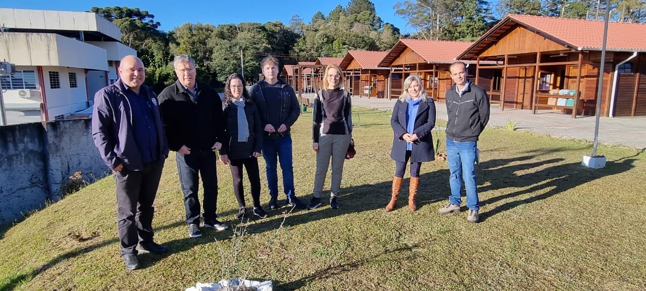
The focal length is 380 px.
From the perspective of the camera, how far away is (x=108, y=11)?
52.2m

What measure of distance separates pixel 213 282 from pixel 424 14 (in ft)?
199

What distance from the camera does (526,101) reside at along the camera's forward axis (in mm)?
17234

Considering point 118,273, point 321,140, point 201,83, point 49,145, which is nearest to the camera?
point 118,273

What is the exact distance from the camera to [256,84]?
13.4ft

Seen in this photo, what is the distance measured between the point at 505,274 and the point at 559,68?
15966mm

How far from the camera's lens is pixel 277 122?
4008mm

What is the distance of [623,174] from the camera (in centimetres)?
574

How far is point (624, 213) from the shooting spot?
4090 mm

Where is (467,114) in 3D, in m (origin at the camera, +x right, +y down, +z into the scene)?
(1.43, -0.31, 3.82)

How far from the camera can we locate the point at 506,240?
3.44 m

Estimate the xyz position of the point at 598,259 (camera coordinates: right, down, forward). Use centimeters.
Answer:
(220, 91, 307)

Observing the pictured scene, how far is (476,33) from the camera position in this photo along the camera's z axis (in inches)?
1837

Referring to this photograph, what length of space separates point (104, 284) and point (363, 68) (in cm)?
2814

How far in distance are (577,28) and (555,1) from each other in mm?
44522

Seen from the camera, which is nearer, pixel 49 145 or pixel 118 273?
pixel 118 273

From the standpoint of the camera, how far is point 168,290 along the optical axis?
105 inches

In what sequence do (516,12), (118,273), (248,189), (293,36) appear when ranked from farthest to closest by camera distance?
(293,36), (516,12), (248,189), (118,273)

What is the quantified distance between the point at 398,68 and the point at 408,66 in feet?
6.30

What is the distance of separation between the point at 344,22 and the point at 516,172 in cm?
7384

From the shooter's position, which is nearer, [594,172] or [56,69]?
[594,172]

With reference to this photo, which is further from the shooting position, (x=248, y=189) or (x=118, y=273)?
(x=248, y=189)

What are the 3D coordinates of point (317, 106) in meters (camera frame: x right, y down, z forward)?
(-0.06, -0.41, 4.05)
